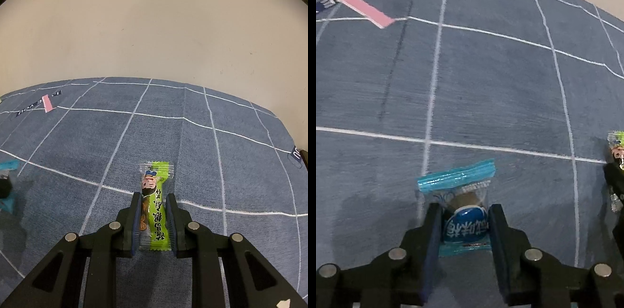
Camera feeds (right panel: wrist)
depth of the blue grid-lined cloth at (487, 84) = 193 mm
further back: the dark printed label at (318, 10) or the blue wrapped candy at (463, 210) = the dark printed label
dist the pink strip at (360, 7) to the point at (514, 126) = 207 mm
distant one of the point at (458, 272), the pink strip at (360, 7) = the pink strip at (360, 7)
